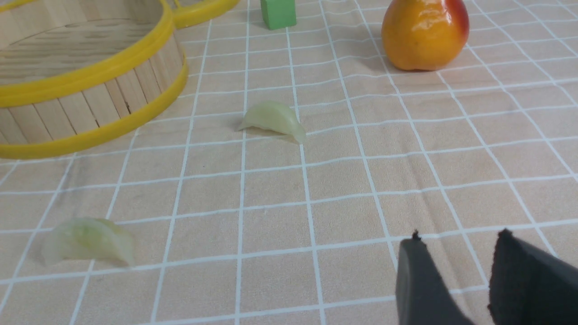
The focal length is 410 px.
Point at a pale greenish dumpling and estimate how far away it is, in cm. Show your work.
Position in the image: (269, 115)
Endpoints: (245, 113), (302, 125)
Apparent size = √((302 - 245)² + (125 - 113)²) = 58 px
Actual size ≈ 5.1 cm
Distance from the camera = focal length · actual size / apparent size = 410 · 5.1 / 58 = 36.1 cm
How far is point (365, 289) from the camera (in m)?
0.243
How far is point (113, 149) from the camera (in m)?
0.356
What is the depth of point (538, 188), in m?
0.293
